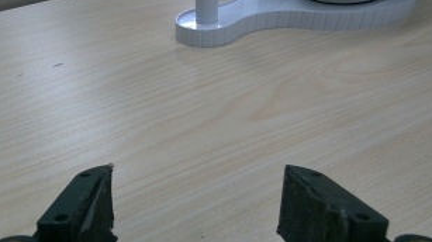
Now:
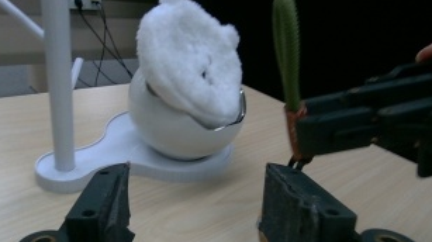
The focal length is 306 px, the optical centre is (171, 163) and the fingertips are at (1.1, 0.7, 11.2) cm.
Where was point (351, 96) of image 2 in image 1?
out of view
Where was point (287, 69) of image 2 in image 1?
out of view
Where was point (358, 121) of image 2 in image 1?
out of view
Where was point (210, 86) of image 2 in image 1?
out of view
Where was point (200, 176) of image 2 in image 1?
[376, 21]
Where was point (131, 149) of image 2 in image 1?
[281, 1]
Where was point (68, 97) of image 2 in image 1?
out of view
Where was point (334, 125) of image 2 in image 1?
out of view
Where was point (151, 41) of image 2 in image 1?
out of view
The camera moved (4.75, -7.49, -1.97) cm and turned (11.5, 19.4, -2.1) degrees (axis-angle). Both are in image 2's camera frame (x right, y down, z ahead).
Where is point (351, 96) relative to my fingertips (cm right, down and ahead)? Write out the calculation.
In image 1: out of view, so can't triangulate
Depth by eye ≈ 19.4 cm
Right of the camera = (x - centre x) * depth / focal length = (351 - 171) * 19.4 / 306 = 11.4 cm
Down from the camera = (y - centre y) * depth / focal length = (96 - 163) * 19.4 / 306 = -4.2 cm
From the fingertips = (right, down, depth) - fingertips = (11.4, -4.2, 19.4) - (1.1, 0.7, 11.2) = (10.3, -4.9, 8.2) cm
If I closed now, would that point be between the fingertips? no
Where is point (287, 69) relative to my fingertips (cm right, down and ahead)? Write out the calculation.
In image 1: out of view, so can't triangulate
Depth by eye ≈ 16.2 cm
Right of the camera = (x - centre x) * depth / focal length = (287 - 171) * 16.2 / 306 = 6.1 cm
Down from the camera = (y - centre y) * depth / focal length = (69 - 163) * 16.2 / 306 = -5.0 cm
From the fingertips = (right, down, depth) - fingertips = (6.1, -5.0, 16.2) - (1.1, 0.7, 11.2) = (5.0, -5.7, 5.0) cm
If I closed now, would that point be between the fingertips? no
